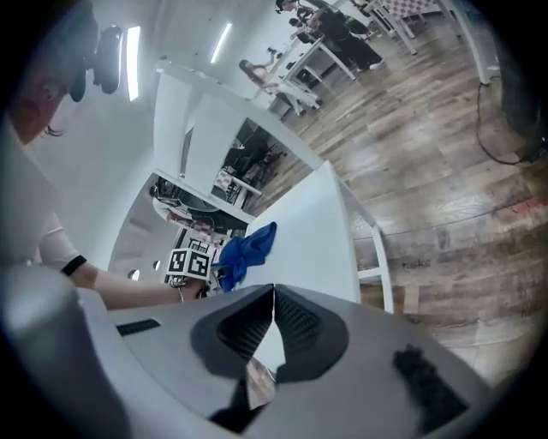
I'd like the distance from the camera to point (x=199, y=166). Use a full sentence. The camera is separated from point (x=199, y=166) by 0.326 metres.
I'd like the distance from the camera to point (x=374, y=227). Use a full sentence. The camera is separated from point (x=374, y=227) by 0.432 metres.
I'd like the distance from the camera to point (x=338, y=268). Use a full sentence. The camera is separated from point (x=338, y=268) by 0.151 metres.
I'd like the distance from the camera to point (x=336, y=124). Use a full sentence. The camera is separated from point (x=336, y=124) by 1.102 metres.
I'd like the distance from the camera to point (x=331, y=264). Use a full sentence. The camera is separated from point (x=331, y=264) by 0.162 metres.
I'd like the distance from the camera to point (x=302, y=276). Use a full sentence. The camera is separated from point (x=302, y=276) by 0.198 metres.
